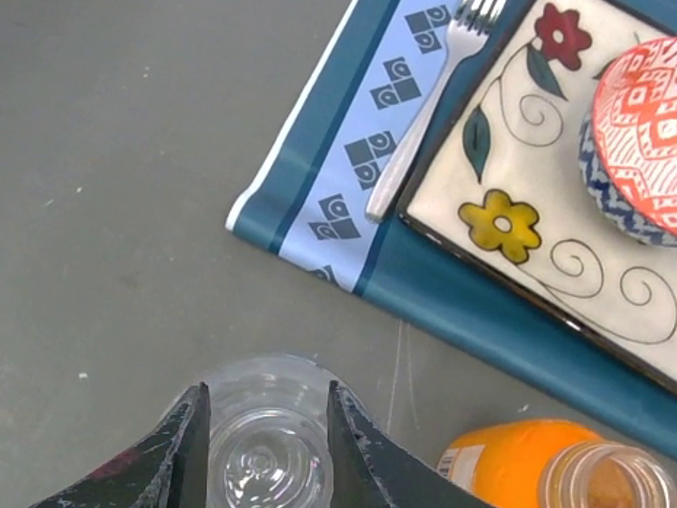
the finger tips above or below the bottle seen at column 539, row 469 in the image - above
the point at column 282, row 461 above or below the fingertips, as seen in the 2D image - below
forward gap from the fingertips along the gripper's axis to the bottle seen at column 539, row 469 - 14 mm
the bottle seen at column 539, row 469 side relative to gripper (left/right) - right
